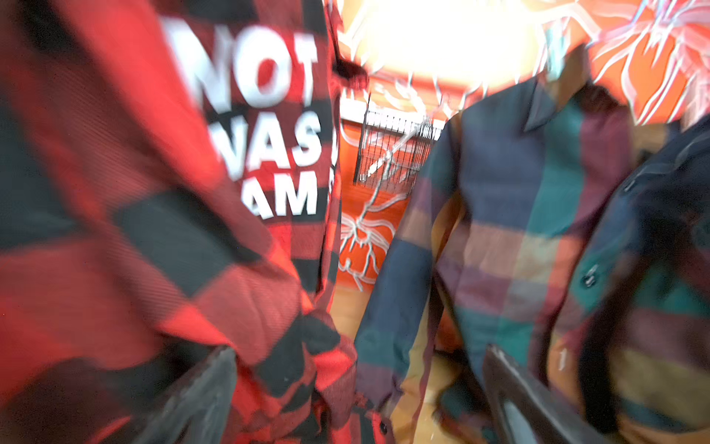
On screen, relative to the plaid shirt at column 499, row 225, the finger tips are lower.
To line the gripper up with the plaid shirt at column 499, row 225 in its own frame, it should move 0.153m right and 0.045m down.
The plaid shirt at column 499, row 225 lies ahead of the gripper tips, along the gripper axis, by 0.175m.
